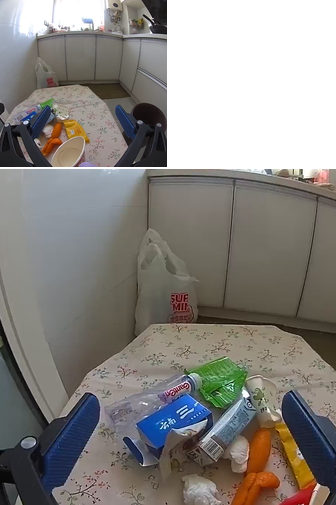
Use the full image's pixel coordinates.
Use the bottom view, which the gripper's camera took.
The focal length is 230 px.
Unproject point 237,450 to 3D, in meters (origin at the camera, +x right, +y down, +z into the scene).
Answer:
(0.096, 0.163, 0.281)

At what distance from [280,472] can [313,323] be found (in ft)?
3.451

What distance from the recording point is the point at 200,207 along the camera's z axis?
89.5 centimetres

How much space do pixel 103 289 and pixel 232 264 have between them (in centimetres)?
61.9

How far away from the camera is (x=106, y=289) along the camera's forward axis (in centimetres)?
75.4

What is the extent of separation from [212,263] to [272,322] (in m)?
0.454

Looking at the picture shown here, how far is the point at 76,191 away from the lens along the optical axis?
471mm

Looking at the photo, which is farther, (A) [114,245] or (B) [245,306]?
(B) [245,306]

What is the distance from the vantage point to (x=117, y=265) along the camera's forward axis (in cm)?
80.1

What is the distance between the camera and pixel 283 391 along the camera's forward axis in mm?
409

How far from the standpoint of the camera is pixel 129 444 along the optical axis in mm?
295

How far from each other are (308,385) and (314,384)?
0.018 metres

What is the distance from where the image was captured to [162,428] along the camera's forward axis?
30.8 centimetres

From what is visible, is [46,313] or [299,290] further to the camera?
[299,290]

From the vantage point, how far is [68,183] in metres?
0.429

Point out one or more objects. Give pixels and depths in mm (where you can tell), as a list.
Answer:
- floral cloth [159, 361]: 508 mm
- crushed clear bottle [155, 394]
- paper cup [263, 392]: 340 mm
- green wrapper [221, 383]: 417 mm
- blue milk carton [170, 425]
- white plastic shopping bag [164, 288]: 926 mm

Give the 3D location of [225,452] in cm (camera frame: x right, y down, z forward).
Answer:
(7.7, 16.3, 27.8)

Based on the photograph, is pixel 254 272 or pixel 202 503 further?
pixel 254 272
